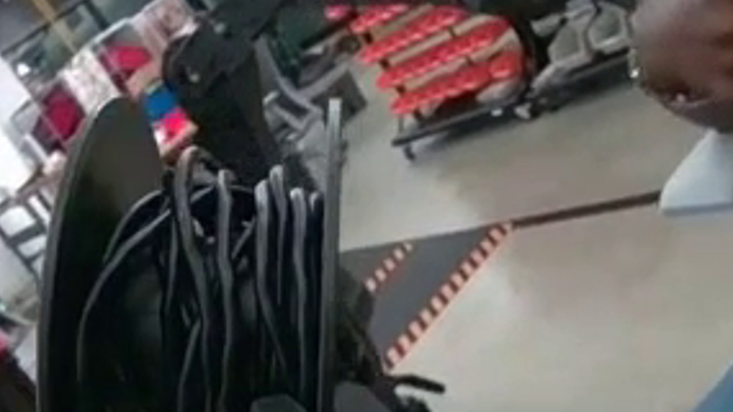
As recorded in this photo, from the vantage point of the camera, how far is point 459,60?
13.507 ft

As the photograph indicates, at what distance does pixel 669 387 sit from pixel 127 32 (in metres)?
4.446

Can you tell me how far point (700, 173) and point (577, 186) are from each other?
6.876ft

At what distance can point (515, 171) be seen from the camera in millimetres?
3489

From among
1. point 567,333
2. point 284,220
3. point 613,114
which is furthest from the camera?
point 613,114

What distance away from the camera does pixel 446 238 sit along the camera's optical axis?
3.309 m

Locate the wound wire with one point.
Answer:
(201, 299)

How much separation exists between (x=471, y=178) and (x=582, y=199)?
32.93 inches

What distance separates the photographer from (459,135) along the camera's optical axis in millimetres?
4342

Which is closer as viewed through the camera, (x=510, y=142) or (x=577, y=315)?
(x=577, y=315)

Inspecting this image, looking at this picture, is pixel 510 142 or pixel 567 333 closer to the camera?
pixel 567 333

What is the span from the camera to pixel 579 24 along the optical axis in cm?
369.9

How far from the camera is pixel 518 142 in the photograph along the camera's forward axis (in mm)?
3773

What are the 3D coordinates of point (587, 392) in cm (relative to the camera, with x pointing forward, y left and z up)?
(201.6, -51.1, -44.2)

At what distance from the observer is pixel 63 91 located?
5411 millimetres

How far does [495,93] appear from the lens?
13.155ft

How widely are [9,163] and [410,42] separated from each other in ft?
9.303

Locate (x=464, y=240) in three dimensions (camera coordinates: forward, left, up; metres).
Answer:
(3.189, -0.349, -0.136)
